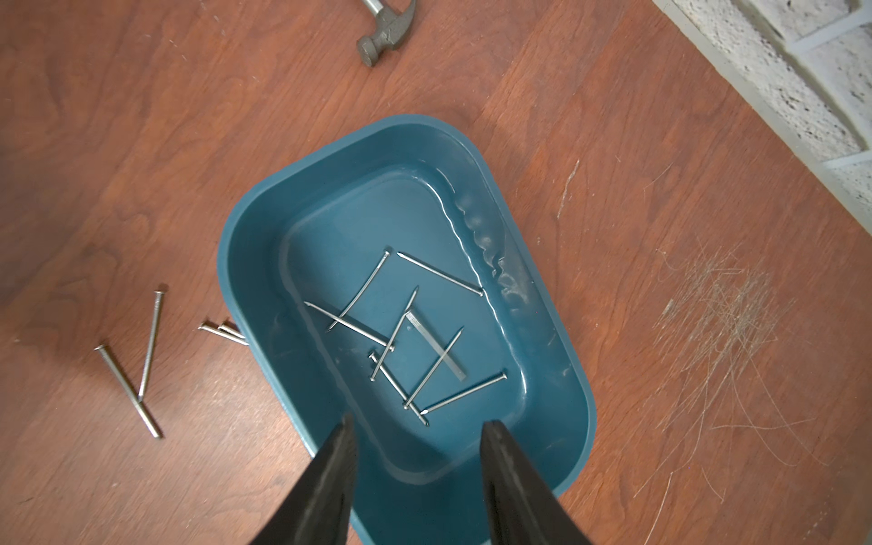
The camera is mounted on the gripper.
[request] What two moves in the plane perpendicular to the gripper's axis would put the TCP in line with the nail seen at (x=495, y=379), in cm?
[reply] You'd move 5.9 cm right and 10.4 cm down.
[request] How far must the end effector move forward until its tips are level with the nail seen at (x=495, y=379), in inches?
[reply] It's 5.1 in.
